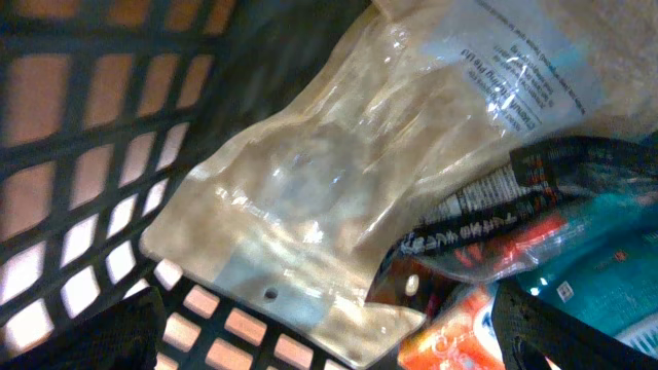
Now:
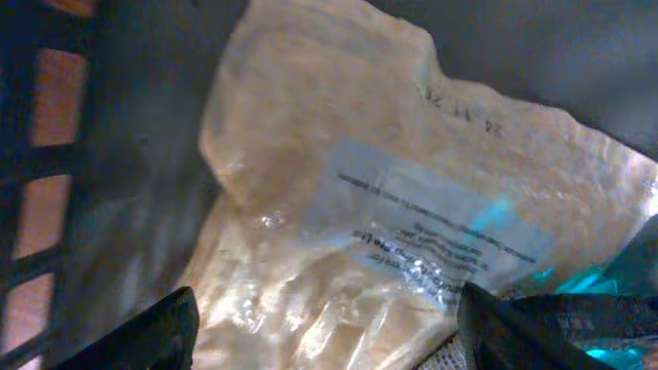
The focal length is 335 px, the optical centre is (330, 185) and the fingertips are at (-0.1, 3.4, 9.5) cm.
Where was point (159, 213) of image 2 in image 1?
[290, 32]
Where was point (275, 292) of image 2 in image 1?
[380, 100]
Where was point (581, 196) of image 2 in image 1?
[639, 67]
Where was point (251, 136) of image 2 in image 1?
out of view
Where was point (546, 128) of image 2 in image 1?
[632, 3]
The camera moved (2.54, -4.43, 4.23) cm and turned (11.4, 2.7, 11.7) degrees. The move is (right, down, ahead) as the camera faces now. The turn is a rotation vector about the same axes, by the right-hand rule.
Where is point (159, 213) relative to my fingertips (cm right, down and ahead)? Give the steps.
Same point in image 1: (290, 32)
Lens distortion: small
Without the rotation = (290, 32) rotated by (-11.4, -2.7, -11.7) degrees = (255, 117)
Shift in x = 255 - 159 = 96 px
Pixels from centre = 255 - 330 = -75 px
Depth = (focal length * move right - pixels from centre * move ahead) / shift = (335 * 2.54 - (-75) * 4.23) / 96 = (850.9 - (-317.25)) / 96 = 1168.15 / 96 = 12.2 cm
Right of the camera = (x - centre x) * depth / focal length = (159 - 330) * 12.2 / 335 = -6.2 cm
Down from the camera = (y - centre y) * depth / focal length = (213 - 185) * 12.2 / 335 = 1.0 cm
Offset = (right, down, depth) - fingertips = (-6.2, 1.0, 12.2) - (-0.1, 3.4, 9.5) = (-6.1, -2.4, 2.7) cm
Between the fingers? no
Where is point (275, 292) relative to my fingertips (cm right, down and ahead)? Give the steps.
Same point in image 1: (380, 100)
Lens distortion: small
Without the rotation = (380, 100) rotated by (-11.4, -2.7, -11.7) degrees = (352, 162)
Shift in y = 162 - 292 = -130 px
Pixels from centre = 162 - 185 = -23 px
Depth = (focal length * move down - pixels from centre * move ahead) / shift = (335 * (-4.43) - (-23) * 4.23) / (-130) = (-1484.05 - (-97.29)) / (-130) = -1386.76 / (-130) = 10.7 cm
Right of the camera = (x - centre x) * depth / focal length = (275 - 330) * 10.7 / 335 = -1.8 cm
Down from the camera = (y - centre y) * depth / focal length = (292 - 185) * 10.7 / 335 = 3.4 cm
Offset = (right, down, depth) - fingertips = (-1.8, 3.4, 10.7) - (-0.1, 3.4, 9.5) = (-1.7, 0.0, 1.2) cm
Between the fingers? maybe
